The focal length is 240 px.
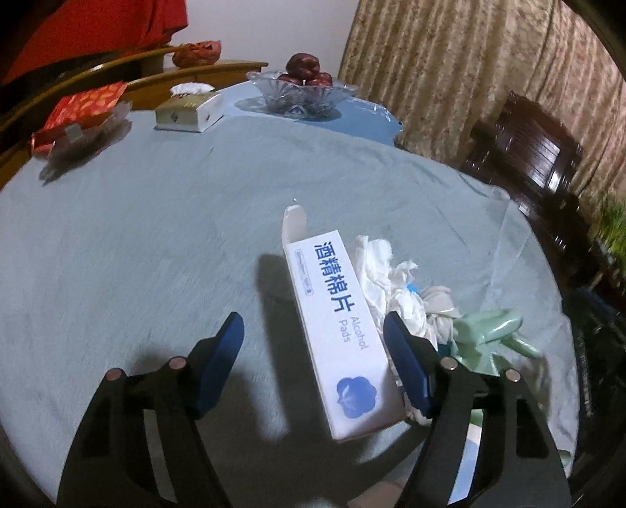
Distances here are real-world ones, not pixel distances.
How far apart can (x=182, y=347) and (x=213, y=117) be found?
41.0 cm

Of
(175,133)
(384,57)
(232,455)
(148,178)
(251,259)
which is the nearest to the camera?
(232,455)

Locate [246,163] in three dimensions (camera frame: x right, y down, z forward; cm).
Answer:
(-9.1, -12.4, 29.3)

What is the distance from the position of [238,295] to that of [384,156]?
1.012 feet

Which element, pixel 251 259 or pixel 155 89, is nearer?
pixel 251 259

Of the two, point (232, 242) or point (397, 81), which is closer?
point (232, 242)

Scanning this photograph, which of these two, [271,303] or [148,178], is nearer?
[271,303]

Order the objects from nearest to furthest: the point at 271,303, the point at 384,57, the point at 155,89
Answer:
1. the point at 271,303
2. the point at 155,89
3. the point at 384,57

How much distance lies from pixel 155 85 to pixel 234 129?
0.823 m

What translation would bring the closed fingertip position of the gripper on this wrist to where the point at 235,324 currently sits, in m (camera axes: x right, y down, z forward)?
(-0.035, -0.005, -0.032)

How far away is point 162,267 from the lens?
0.170m

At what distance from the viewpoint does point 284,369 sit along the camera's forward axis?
14.0cm

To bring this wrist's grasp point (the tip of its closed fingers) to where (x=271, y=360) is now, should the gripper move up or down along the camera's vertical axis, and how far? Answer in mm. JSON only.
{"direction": "down", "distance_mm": 31}

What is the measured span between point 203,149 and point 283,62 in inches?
70.98

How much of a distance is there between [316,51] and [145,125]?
6.475 ft

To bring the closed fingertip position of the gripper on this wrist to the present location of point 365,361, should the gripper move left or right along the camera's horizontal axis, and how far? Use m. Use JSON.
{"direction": "right", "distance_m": 0.019}

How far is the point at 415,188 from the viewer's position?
318 mm

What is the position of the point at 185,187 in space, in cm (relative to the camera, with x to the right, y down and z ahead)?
(-15.1, -8.1, 24.3)

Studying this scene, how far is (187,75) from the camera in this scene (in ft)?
2.474

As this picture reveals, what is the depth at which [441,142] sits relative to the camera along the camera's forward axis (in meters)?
1.699

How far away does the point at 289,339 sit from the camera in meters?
0.154

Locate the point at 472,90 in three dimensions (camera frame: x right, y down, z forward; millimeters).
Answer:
(1255, -1337, 1268)

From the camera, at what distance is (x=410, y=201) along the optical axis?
0.966 ft

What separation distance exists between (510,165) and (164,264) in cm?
188.5

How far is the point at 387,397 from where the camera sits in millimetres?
76

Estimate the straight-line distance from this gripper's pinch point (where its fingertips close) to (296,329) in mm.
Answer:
36

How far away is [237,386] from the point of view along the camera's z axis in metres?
0.127
